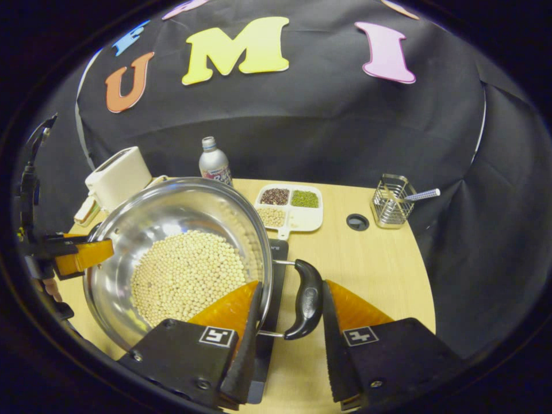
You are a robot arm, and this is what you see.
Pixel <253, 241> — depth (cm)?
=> 17.8 centimeters
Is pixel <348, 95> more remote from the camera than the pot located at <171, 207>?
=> yep
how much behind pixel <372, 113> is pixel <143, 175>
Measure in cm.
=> 11.0 centimeters
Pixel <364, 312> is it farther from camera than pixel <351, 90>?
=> nope
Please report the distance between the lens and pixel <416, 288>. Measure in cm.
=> 23.2 centimeters
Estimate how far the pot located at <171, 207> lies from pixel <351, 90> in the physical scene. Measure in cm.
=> 54.6 centimeters
